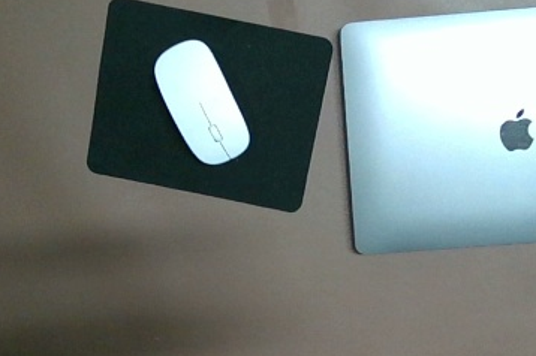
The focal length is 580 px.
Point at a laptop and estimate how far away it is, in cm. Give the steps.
Location: (529, 123)
Edge pixels: (511, 10), (528, 242)
Size in pixels = √((528 − 511)² + (242 − 10)²) = 233 px
Physical size ≈ 20.8 cm
Distance from the camera = focal length × physical size ÷ size in pixels = 580 × 20.8 ÷ 233 = 51.8 cm
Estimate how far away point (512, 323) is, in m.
0.562
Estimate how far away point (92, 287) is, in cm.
57.0
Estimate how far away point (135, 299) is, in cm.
57.0
